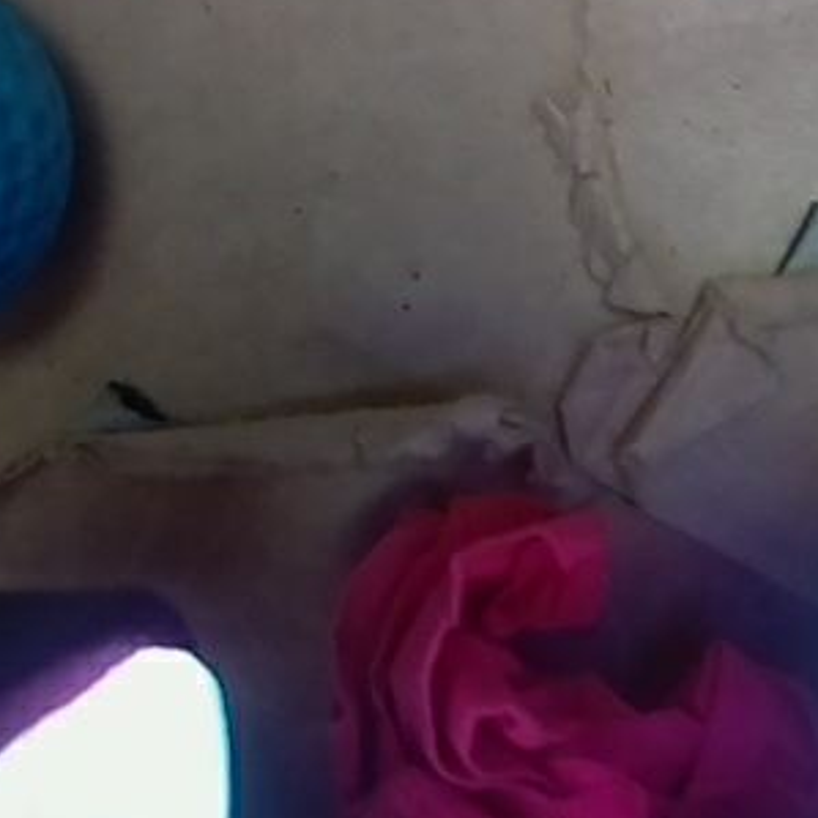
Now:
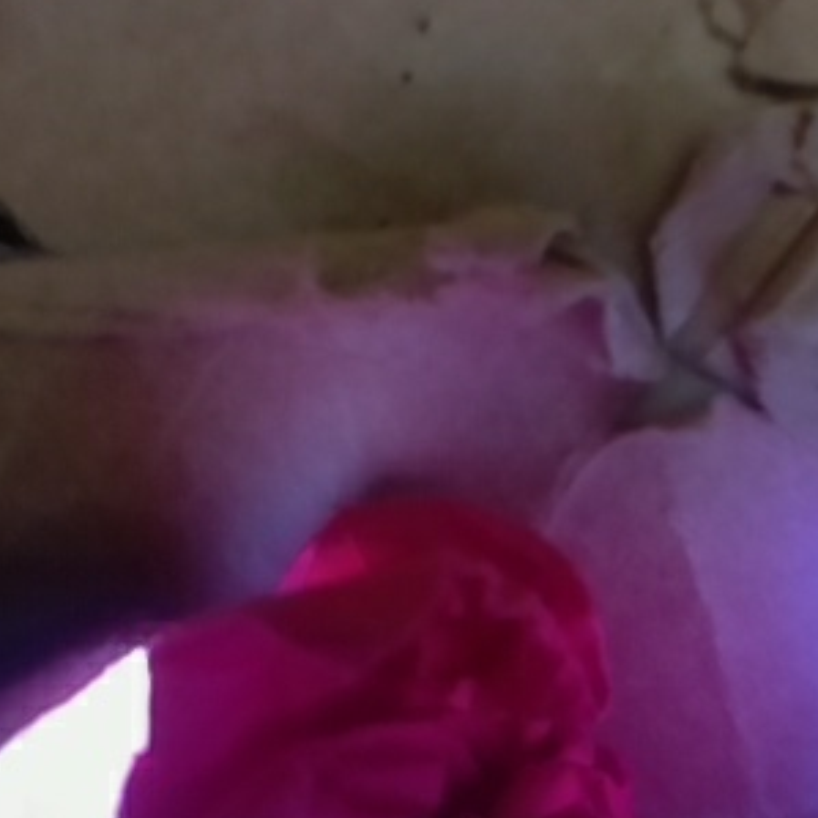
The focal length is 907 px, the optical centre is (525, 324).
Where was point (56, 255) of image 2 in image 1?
[183, 424]
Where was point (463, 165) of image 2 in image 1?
[444, 359]
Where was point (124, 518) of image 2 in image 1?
[225, 591]
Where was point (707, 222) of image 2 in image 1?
[593, 391]
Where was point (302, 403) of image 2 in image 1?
[346, 510]
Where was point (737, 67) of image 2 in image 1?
[606, 298]
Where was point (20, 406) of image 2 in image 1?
[153, 520]
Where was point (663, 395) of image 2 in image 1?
[573, 494]
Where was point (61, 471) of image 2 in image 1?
[181, 562]
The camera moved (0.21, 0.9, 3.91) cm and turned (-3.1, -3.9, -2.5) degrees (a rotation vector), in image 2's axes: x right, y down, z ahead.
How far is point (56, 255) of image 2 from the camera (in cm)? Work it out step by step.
In image 1: (183, 424)
Lens distortion: too large to triangulate
Estimated depth ≈ 6.6 cm
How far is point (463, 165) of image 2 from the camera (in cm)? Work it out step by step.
In image 1: (444, 359)
Lens distortion: small
With the camera's turn undone = (444, 359) rotated by (3.1, 3.9, 2.5) degrees = (506, 308)
Disparity in y = 308 - 165 = 143 px
Pixels from centre = 308 - 324 = -16 px
Depth = (focal length * move down - pixels from centre * move ahead) / disparity = (907 * 0.9 - (-16) * 3.91) / 143 = (816.3 - (-62.56)) / 143 = 878.86 / 143 = 6.1 cm
